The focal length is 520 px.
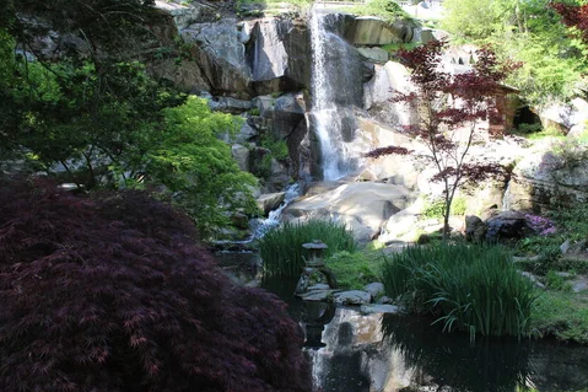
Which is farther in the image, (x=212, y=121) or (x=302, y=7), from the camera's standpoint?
(x=302, y=7)

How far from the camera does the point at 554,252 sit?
7389 mm

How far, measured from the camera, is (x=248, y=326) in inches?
89.0

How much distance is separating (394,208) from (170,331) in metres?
9.97

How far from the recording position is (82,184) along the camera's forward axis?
484cm

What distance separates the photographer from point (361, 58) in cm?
1948

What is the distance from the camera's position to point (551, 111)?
1534cm

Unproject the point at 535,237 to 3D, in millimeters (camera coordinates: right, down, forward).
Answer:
(3963, 684, 8402)

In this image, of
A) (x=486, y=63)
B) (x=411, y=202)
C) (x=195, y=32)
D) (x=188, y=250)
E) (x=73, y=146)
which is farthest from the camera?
(x=195, y=32)

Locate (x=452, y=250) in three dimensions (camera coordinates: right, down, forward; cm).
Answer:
(189, 64, 616)

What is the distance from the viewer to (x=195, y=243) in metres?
2.72

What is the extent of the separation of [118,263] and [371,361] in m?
3.21

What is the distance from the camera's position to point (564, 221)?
28.4 ft

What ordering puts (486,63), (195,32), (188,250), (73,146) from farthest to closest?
(195,32) > (486,63) > (73,146) > (188,250)

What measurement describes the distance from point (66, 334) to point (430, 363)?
12.0ft

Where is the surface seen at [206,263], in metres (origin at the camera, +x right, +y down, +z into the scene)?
(-0.39, 0.30, 2.34)

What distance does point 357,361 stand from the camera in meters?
4.66

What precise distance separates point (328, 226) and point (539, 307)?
4.20 metres

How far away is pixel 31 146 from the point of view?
169 inches

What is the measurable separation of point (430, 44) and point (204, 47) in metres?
10.7

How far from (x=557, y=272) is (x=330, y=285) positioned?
318 cm

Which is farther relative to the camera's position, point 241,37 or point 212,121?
point 241,37
